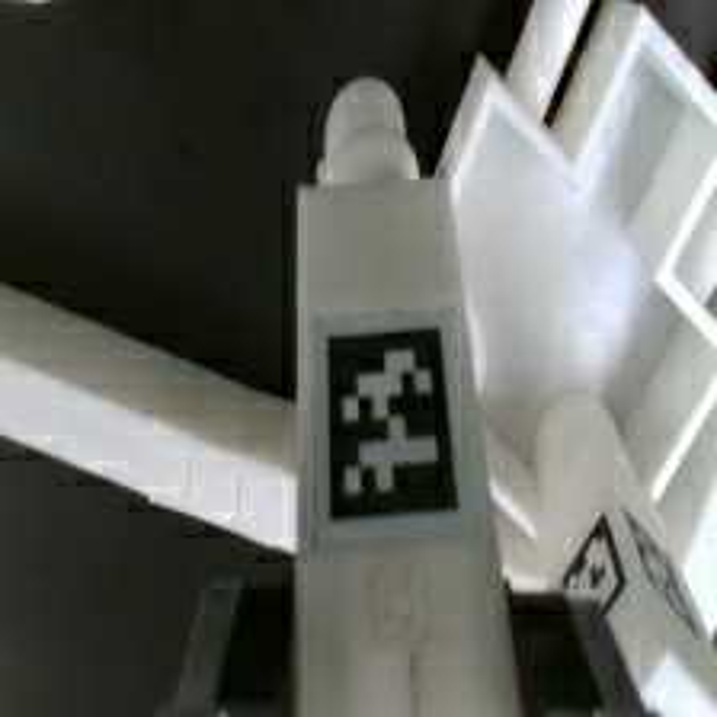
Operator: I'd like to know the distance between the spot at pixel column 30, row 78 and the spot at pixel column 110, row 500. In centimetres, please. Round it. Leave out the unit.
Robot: 11
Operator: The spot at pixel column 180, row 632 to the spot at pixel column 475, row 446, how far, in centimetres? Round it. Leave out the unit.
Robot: 22
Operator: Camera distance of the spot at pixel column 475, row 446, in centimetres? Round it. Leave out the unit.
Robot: 8
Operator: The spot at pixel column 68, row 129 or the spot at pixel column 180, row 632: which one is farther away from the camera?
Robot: spot at pixel column 180, row 632
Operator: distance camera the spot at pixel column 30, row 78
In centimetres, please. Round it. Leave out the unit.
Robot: 19
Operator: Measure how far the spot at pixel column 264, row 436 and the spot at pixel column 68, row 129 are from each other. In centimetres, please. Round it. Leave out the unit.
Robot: 10
